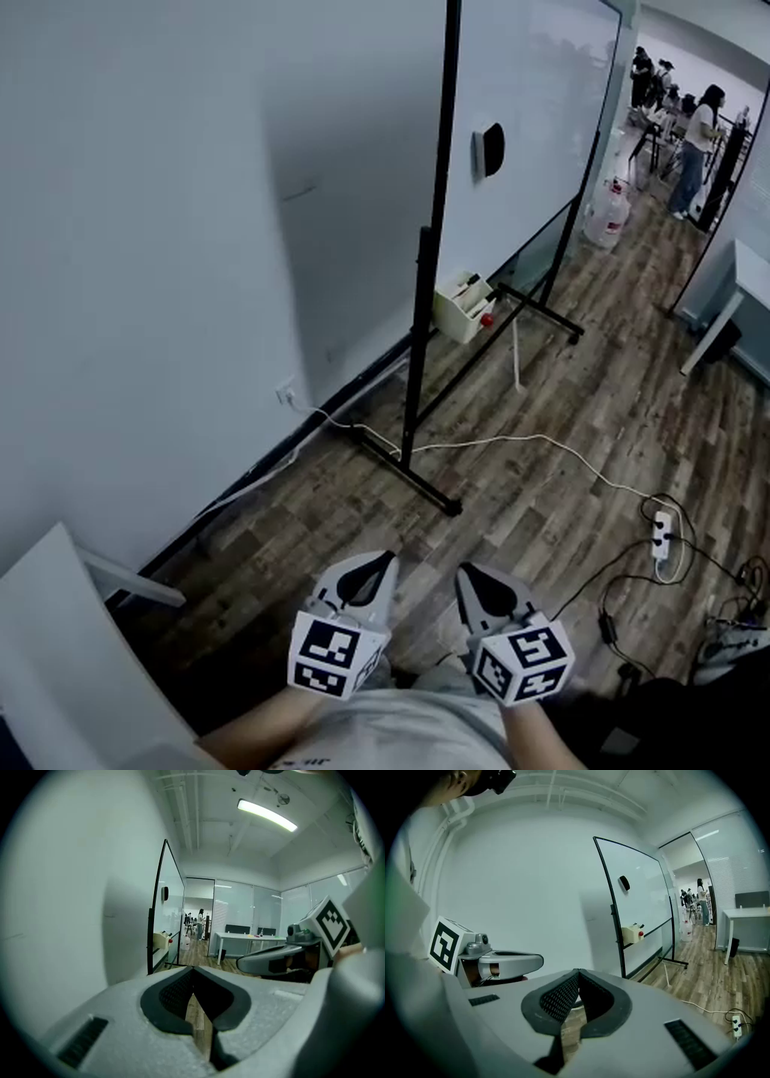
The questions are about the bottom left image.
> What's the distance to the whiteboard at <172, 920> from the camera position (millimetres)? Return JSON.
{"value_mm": 1099}
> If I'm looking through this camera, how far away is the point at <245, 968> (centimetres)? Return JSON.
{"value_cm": 12.4}
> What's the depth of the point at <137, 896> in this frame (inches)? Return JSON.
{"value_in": 38.2}
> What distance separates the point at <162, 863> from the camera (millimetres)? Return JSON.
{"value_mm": 590}
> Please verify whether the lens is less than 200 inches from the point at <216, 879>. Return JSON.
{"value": true}
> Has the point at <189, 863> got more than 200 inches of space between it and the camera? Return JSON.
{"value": false}
